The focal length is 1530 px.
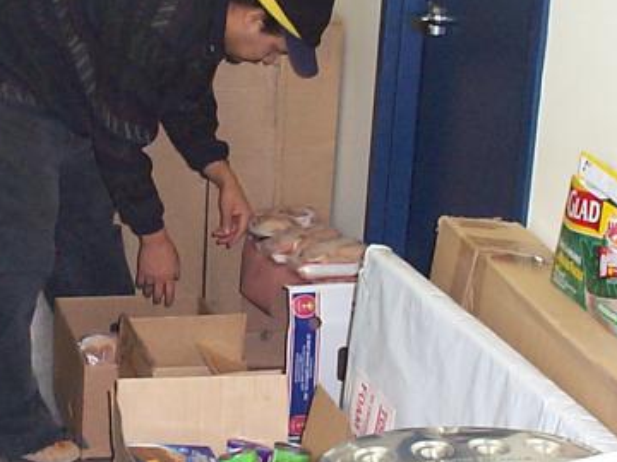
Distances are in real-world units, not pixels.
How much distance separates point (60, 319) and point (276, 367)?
1.72 ft

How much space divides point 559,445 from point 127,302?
195cm

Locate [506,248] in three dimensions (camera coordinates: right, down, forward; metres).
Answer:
(0.33, 0.03, 2.59)

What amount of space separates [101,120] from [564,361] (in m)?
1.11

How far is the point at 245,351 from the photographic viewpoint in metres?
3.48

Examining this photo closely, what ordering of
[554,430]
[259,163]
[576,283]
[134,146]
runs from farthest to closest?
1. [259,163]
2. [134,146]
3. [576,283]
4. [554,430]

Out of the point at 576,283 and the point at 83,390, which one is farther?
the point at 83,390

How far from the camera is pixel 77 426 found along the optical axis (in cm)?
338

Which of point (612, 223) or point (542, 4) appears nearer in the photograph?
point (612, 223)

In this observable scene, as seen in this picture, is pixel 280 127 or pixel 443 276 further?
pixel 280 127

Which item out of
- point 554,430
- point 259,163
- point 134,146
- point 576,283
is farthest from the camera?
point 259,163

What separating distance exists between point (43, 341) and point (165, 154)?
0.62 m

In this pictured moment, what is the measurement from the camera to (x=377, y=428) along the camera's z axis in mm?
2656

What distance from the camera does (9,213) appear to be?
124 inches

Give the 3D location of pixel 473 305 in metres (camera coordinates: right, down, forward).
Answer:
(0.28, 0.12, 2.57)

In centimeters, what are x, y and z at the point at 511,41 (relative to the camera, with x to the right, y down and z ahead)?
(40, -37, 301)

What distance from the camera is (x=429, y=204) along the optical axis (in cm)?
355

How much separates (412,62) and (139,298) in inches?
33.0

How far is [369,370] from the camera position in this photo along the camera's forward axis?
2709mm

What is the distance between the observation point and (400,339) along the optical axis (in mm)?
2570

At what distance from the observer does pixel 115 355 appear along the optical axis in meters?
3.40

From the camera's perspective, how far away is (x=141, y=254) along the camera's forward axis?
3144 mm

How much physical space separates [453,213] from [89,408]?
903 mm
